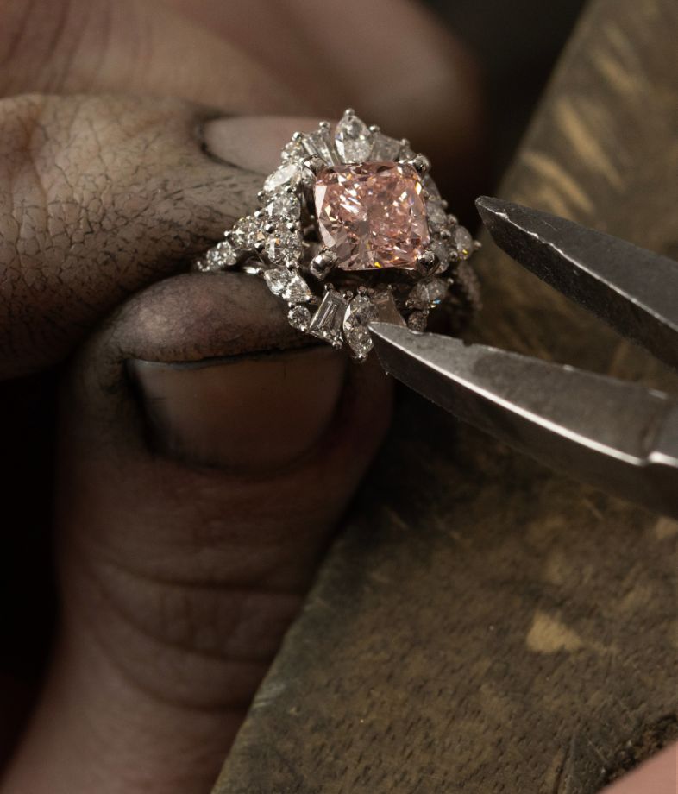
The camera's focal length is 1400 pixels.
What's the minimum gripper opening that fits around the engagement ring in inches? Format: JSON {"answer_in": 0.7}
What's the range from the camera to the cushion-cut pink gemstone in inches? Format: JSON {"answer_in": 4.1}
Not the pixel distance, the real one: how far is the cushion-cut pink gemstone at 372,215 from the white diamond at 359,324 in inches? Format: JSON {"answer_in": 0.3}
